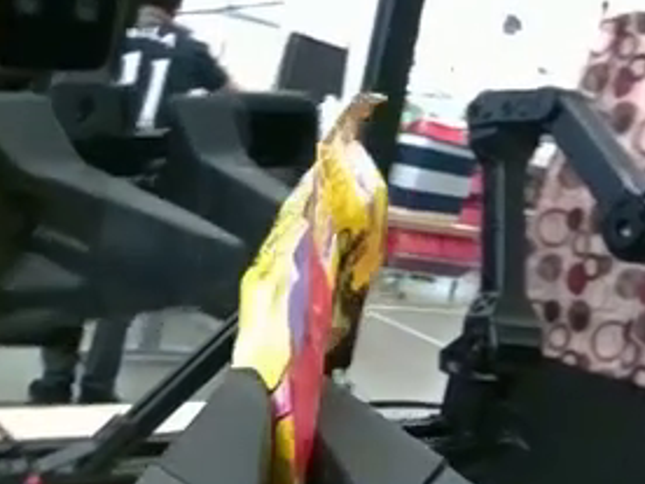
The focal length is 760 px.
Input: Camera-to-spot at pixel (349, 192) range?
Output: About 4.2 inches.
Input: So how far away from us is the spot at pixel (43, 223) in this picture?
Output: About 6.5 inches.
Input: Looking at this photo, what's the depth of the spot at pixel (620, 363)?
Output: About 93.9 inches.
